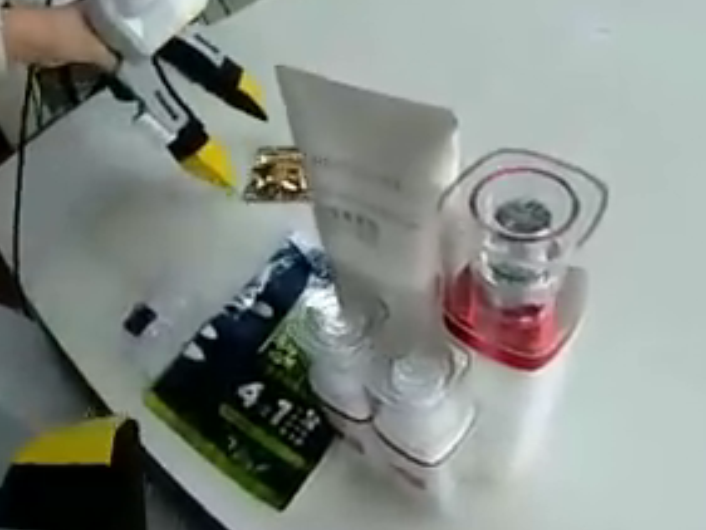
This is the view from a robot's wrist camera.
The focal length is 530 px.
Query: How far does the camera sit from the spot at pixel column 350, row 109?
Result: Roughly 13.7 cm.
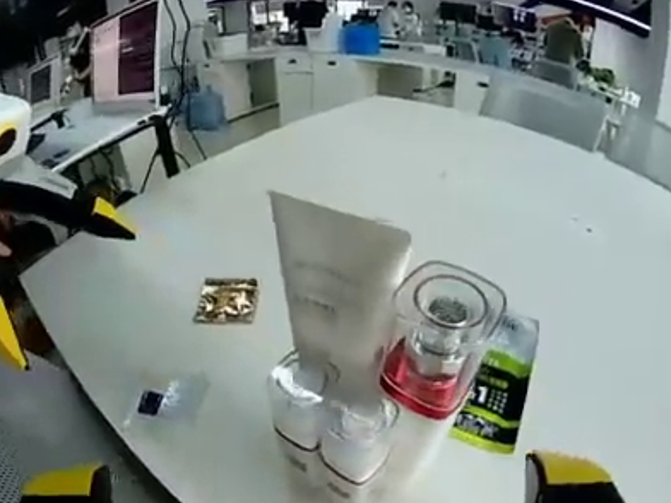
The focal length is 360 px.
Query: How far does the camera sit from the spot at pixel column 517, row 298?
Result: Roughly 35.6 cm.
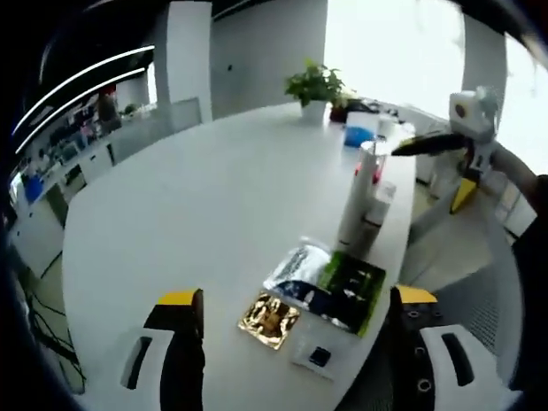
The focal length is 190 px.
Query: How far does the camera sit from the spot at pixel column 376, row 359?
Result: Roughly 15.4 cm.
